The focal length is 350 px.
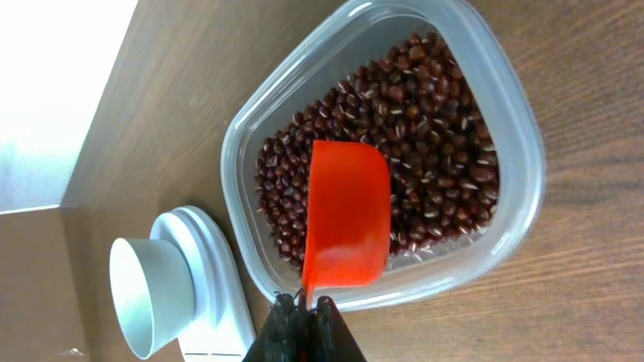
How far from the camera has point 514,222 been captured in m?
0.11

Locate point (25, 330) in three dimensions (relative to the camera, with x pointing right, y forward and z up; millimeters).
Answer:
(-762, 862, -384)

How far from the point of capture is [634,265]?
0.14 meters

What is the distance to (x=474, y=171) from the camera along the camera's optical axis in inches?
5.81

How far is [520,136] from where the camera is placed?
4.10 inches

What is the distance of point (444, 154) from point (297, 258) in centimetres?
9.8

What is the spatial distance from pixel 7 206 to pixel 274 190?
1.08 meters

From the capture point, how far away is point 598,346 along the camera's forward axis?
0.16 m

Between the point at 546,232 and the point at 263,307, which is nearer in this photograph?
the point at 546,232

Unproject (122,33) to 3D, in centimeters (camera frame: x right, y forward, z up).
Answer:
(-29.9, 51.4, 22.1)

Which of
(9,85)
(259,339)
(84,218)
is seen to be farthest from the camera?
(84,218)

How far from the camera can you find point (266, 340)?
66 mm

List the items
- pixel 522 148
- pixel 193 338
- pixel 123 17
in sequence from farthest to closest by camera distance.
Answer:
1. pixel 123 17
2. pixel 193 338
3. pixel 522 148

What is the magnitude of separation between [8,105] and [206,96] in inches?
17.79

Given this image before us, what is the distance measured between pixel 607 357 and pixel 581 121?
10.3 centimetres

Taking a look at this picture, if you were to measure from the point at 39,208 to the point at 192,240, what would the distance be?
955 millimetres

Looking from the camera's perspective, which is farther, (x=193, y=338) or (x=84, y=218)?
(x=84, y=218)

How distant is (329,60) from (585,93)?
110 mm

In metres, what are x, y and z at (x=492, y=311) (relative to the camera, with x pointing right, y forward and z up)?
(0.090, 0.186, -0.069)

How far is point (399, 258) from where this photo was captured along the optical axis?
0.584 feet

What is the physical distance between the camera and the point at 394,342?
0.23 meters

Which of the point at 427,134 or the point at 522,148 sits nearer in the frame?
the point at 522,148

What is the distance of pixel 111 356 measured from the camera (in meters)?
0.75
